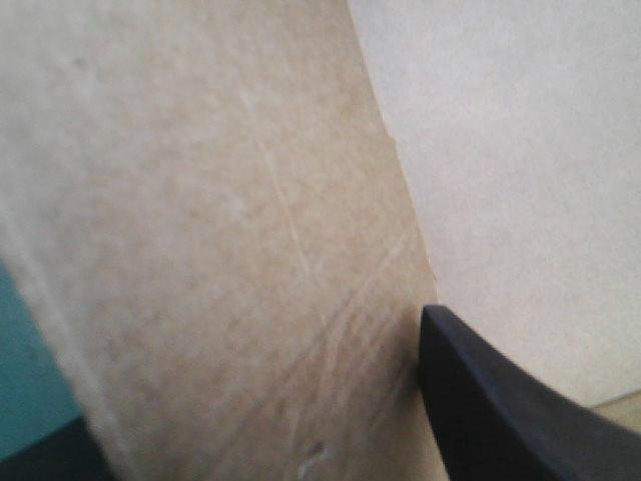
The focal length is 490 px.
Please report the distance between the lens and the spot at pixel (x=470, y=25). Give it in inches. About 6.1 inches.
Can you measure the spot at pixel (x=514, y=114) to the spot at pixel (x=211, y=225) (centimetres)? About 12.6 centimetres.
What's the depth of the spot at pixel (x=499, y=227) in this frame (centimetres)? About 16.9 centimetres.
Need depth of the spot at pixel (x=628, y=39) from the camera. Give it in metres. About 0.153 metres.
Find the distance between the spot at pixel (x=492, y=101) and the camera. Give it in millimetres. About 160 millimetres.
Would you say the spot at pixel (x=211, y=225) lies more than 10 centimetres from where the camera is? No.
